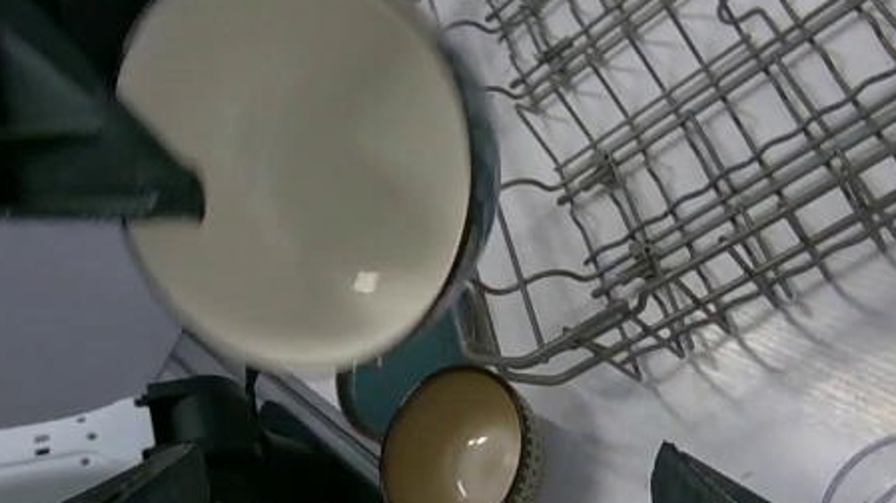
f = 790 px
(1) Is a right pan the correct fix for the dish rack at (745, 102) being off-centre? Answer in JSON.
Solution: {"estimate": "yes"}
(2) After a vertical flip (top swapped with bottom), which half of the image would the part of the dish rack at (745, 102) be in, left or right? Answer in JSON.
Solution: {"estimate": "right"}
